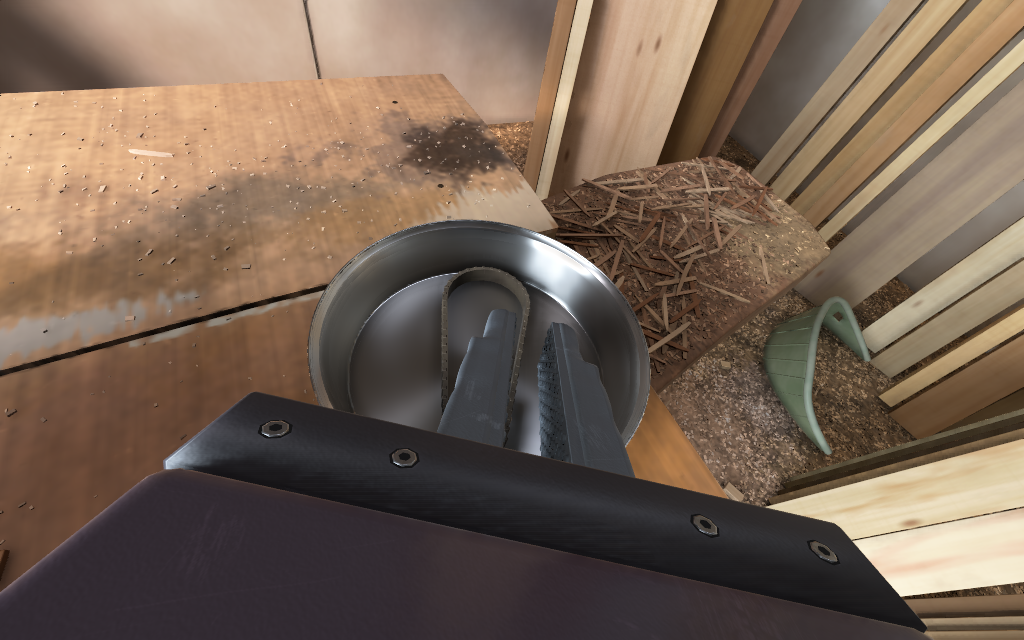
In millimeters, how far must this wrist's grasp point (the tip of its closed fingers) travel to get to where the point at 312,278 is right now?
137

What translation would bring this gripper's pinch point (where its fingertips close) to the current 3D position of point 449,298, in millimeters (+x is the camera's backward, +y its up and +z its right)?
(-45, 21, -42)

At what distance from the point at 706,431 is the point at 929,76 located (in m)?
1.20

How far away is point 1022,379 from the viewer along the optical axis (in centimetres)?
106.2

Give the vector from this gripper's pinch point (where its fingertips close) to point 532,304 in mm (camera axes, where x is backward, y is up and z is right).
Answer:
(-53, 18, 5)

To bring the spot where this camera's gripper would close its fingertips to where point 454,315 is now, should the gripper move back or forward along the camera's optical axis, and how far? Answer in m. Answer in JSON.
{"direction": "forward", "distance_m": 0.038}

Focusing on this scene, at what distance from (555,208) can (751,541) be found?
1.251 ft

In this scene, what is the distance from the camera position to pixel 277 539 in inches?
1.88

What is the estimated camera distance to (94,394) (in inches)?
7.15

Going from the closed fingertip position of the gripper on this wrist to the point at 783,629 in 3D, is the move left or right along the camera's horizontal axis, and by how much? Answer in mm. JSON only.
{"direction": "right", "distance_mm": 28}

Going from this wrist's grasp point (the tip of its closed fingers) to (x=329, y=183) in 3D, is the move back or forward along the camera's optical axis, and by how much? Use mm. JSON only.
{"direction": "forward", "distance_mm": 102}

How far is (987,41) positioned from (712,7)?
2.518 feet

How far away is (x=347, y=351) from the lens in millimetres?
196

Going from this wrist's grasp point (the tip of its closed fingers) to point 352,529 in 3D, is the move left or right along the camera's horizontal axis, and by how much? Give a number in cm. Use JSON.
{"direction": "left", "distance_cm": 2.7}

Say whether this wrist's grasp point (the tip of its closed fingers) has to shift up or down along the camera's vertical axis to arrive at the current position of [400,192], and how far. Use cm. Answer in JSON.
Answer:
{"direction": "up", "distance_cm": 10.0}

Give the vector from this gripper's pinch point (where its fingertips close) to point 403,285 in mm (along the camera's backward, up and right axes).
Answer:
(-43, 29, -67)

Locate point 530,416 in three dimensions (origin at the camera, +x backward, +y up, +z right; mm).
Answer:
(-195, -46, 9)

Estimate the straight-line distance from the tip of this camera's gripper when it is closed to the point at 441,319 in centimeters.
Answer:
5.8

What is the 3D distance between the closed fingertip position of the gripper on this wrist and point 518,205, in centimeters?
15.5

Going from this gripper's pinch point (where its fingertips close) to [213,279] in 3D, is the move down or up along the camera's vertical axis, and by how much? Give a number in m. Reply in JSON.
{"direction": "up", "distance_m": 0.032}
